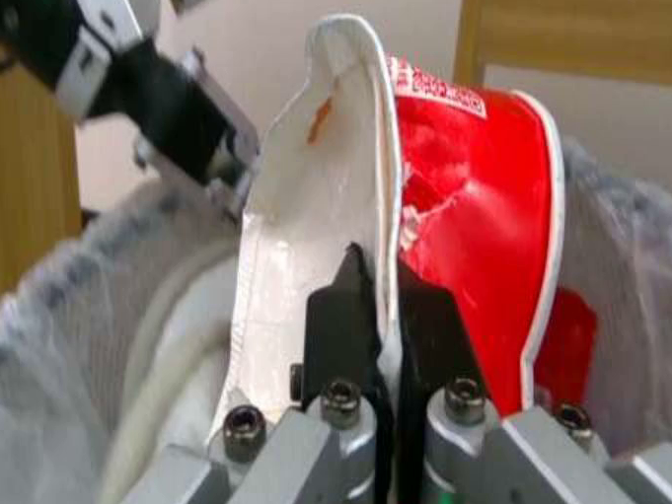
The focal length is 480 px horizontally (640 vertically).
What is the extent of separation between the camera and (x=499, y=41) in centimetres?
38.5

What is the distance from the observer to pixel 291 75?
0.907m

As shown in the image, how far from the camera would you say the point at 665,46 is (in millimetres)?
350

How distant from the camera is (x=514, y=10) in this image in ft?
1.237

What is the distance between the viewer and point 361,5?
0.836m

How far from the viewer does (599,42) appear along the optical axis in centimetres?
36.3

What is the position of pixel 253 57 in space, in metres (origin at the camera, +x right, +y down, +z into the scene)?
(-0.160, -0.280, 0.929)

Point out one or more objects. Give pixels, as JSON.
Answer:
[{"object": "crushed red-and-white paper cup", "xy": [467, 221]}]

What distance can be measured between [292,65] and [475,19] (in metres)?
0.566

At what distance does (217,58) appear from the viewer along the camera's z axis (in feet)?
3.109

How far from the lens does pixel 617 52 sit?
0.360 metres

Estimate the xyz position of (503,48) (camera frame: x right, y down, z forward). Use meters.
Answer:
(0.133, -0.121, 0.385)
